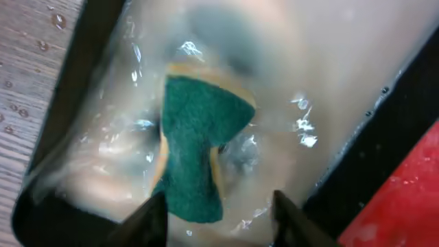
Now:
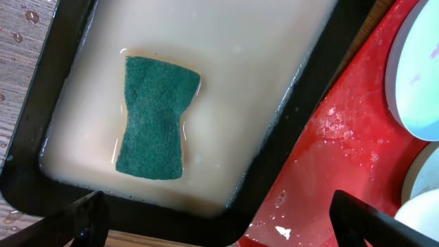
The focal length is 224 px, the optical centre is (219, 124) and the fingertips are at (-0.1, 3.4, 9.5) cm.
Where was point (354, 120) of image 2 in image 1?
out of view
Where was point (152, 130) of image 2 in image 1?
[188, 166]
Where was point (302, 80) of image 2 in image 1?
[386, 107]
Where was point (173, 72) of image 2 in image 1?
[223, 100]
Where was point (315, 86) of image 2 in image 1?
[415, 118]
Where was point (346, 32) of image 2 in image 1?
out of view
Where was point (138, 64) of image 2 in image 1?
[181, 88]
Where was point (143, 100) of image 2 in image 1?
[181, 129]
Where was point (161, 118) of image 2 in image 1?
[199, 153]
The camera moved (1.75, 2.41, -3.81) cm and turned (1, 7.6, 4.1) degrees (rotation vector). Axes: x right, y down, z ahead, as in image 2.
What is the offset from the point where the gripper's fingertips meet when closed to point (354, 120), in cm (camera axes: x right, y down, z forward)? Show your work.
In image 1: out of view, so can't triangulate
Depth ≈ 24.6 cm
Right of the camera ≈ 15.1 cm
Down from the camera ≈ -0.4 cm
From the fingertips = (right, down, depth) - fingertips = (15.1, -0.4, 24.6) - (-0.1, 3.4, 9.5) = (15.2, -3.8, 15.1) cm
Between the fingers? no
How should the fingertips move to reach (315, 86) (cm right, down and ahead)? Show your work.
In image 1: (415, 118)
Lens distortion: small
Without the rotation = (415, 118) rotated by (-1, -7.6, -4.1) degrees = (367, 111)
Parallax in x = 367 - 315 = 52 px
Pixels from centre = 367 - 219 = 148 px
Depth = (focal length × move right - pixels from centre × move ahead) / parallax = (224 × 1.75 - 148 × (-3.81)) / 52 = (392 - (-563.88)) / 52 = 955.88 / 52 = 18.4 cm
Right of the camera = (x - centre x) × depth / focal length = (315 - 219) × 18.4 / 224 = 7.9 cm
Down from the camera = (y - centre y) × depth / focal length = (86 - 124) × 18.4 / 224 = -3.1 cm
From the fingertips = (right, down, depth) - fingertips = (7.9, -3.1, 18.4) - (-0.1, 3.4, 9.5) = (8.0, -6.5, 8.9) cm
Between the fingers? no
